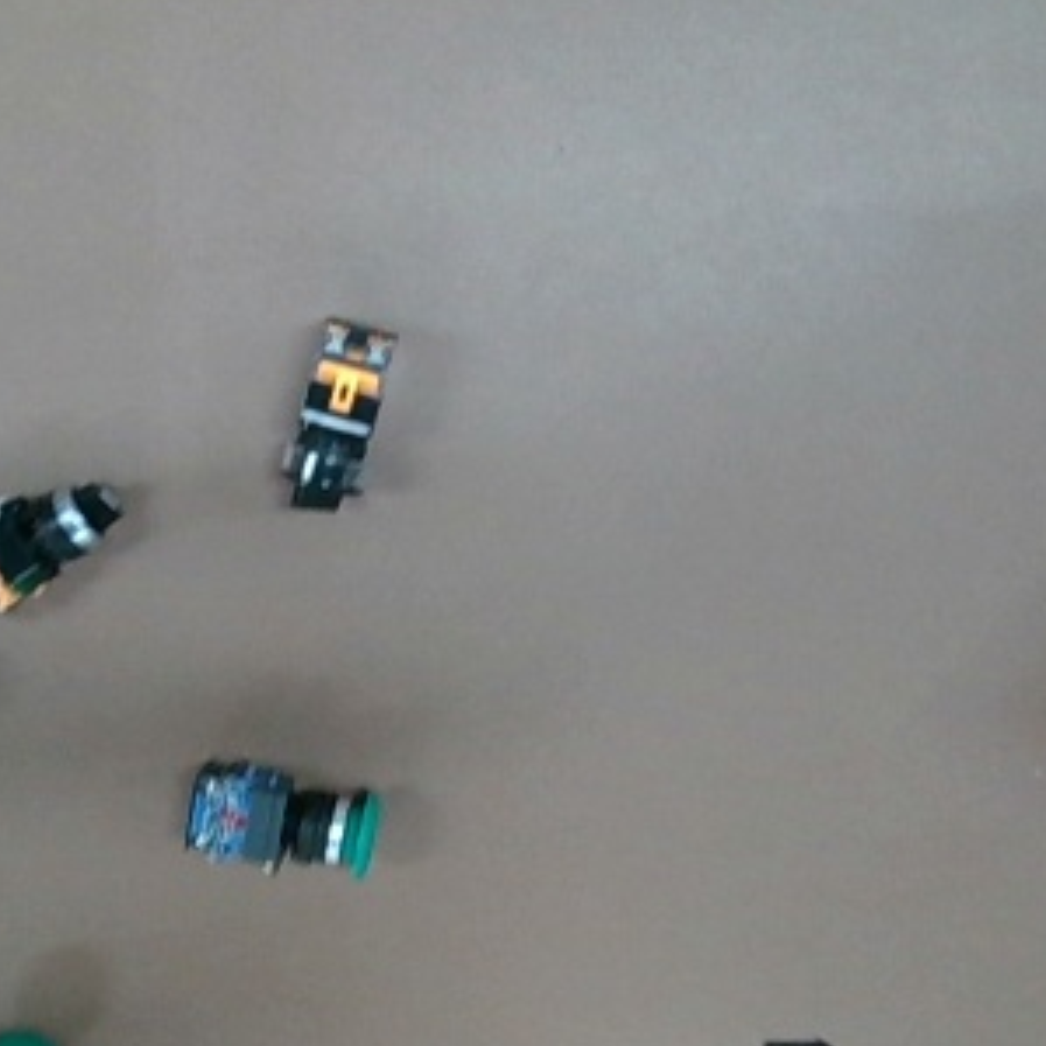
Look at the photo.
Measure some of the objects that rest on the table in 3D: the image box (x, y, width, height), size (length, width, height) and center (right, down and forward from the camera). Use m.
small bottle: [185, 759, 196, 123], [0.078, 0.040, 0.028], [-0.101, 0.123, 0.569] m

